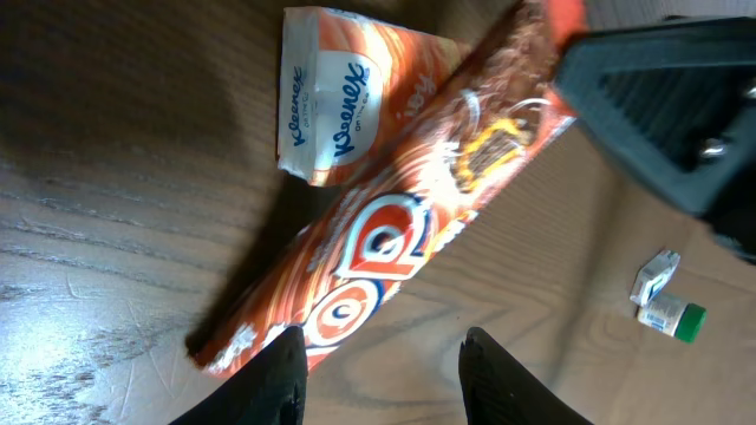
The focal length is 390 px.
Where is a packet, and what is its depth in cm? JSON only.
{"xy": [494, 117], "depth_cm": 12.8}
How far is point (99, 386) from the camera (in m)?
0.125
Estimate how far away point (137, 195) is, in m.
0.115
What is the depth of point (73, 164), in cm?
10.3
